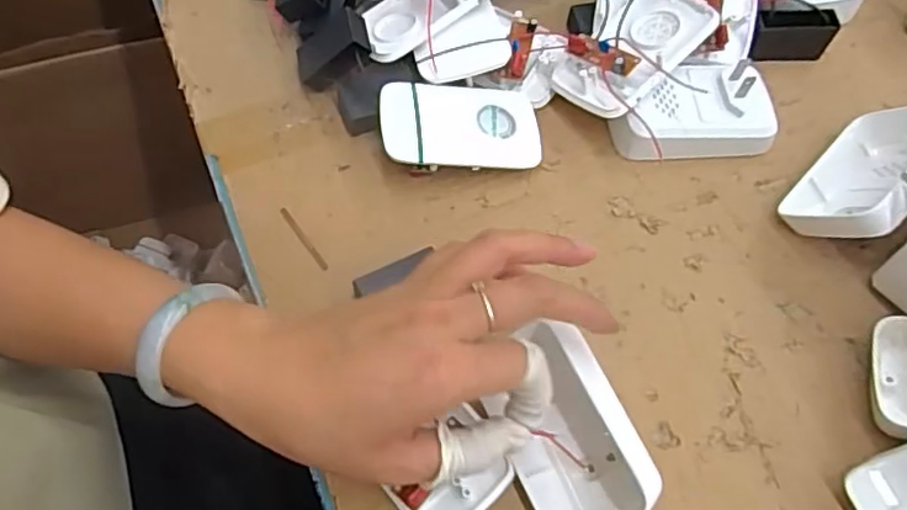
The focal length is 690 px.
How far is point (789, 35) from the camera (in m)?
0.433
